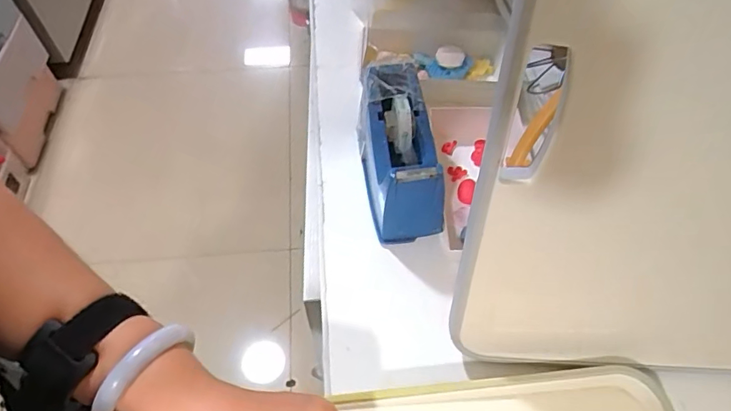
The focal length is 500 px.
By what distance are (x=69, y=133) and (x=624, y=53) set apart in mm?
2106

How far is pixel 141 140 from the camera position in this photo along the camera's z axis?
2059 mm

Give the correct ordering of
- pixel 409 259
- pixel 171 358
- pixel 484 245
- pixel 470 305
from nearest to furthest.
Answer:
pixel 171 358 < pixel 484 245 < pixel 470 305 < pixel 409 259

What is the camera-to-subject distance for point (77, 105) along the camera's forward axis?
1.93 metres

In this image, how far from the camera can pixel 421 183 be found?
37.4 cm

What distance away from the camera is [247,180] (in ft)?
6.95

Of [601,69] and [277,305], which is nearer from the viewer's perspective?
[601,69]

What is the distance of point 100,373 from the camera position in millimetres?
266

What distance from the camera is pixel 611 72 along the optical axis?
23.5cm

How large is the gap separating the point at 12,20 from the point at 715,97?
195.6cm

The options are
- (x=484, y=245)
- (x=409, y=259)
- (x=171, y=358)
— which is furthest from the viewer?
(x=409, y=259)

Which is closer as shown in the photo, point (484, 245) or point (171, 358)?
point (171, 358)

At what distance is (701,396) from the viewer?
0.36 m

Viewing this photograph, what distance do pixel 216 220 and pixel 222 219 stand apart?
2.8 centimetres

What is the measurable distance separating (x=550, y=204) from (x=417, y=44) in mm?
344

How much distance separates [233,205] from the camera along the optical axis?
211.2 centimetres

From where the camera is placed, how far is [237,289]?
1354 mm

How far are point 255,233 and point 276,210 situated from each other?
0.420 feet

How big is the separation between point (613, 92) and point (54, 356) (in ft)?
1.04

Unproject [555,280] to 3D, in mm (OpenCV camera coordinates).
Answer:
(123, 48, 322)

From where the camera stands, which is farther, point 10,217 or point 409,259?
point 409,259

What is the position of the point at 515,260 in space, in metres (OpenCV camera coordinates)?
(0.094, 0.035, 0.312)

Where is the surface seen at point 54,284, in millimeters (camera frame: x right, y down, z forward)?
(-173, 44, 277)
